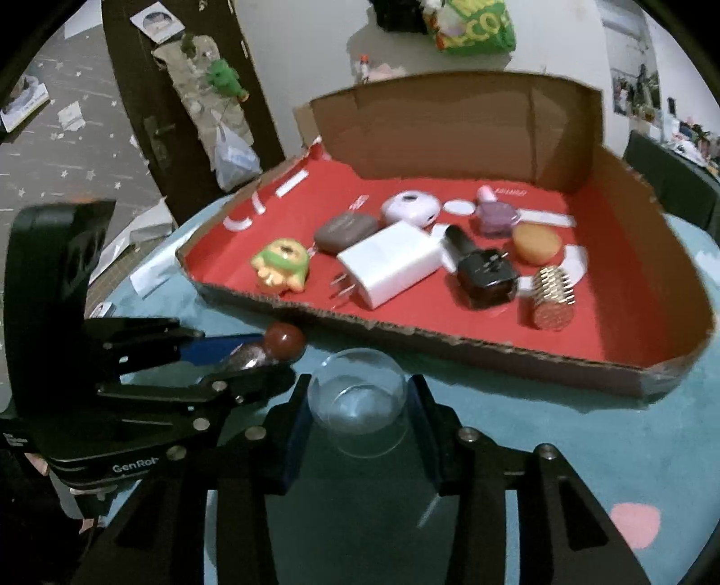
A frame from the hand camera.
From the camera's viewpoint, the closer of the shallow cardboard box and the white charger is the white charger.
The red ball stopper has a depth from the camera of 15.7 cm.
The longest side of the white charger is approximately 7.2 cm.
